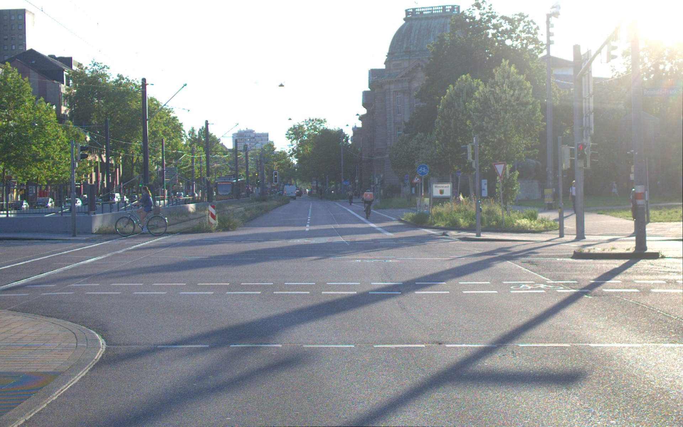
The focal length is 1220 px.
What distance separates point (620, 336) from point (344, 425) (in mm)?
5612

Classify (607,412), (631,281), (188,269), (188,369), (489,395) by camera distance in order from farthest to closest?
(188,269) > (631,281) > (188,369) > (489,395) > (607,412)

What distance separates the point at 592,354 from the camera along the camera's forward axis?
11446 mm

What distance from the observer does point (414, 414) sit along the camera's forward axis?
8.44 meters

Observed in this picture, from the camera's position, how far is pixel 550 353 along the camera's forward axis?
37.7 feet

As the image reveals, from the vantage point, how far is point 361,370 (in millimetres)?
10470

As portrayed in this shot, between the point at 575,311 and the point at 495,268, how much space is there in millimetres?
8249

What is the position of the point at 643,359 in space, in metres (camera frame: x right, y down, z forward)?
(2.77, 1.36, 11.12)

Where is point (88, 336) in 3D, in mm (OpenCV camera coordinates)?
(-2614, 1311, 12673)

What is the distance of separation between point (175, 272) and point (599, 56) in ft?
70.7

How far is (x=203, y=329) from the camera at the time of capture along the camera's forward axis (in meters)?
13.5

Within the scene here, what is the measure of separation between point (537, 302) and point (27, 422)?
32.2 feet

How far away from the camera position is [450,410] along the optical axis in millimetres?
8538

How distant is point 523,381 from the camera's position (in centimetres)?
980

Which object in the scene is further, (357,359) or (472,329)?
(472,329)

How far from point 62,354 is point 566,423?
534 centimetres

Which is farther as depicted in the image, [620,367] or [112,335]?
[112,335]

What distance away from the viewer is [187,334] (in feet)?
42.7

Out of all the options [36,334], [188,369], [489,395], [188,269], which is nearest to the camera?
[489,395]

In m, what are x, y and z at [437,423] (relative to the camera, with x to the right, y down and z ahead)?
(0.65, 1.40, 8.01)

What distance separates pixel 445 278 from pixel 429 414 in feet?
41.5

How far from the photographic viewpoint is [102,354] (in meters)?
11.4

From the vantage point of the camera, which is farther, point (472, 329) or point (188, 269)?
point (188, 269)
